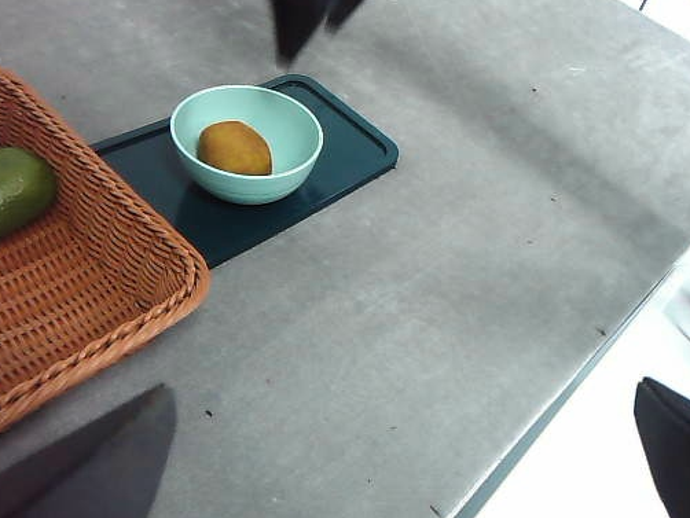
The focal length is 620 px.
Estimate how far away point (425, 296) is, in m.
0.514
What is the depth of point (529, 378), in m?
0.483
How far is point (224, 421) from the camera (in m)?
0.407
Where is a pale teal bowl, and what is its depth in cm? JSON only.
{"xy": [292, 131], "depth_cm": 55.9}
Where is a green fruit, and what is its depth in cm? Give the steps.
Pixel: (7, 184)
Edge pixels: (6, 147), (6, 234)
Size in pixels = 234 - 147 = 87 px
Physical size ≈ 6.1 cm
Depth = focal length · physical size / size in pixels = 620 · 6.1 / 87 = 43.5 cm
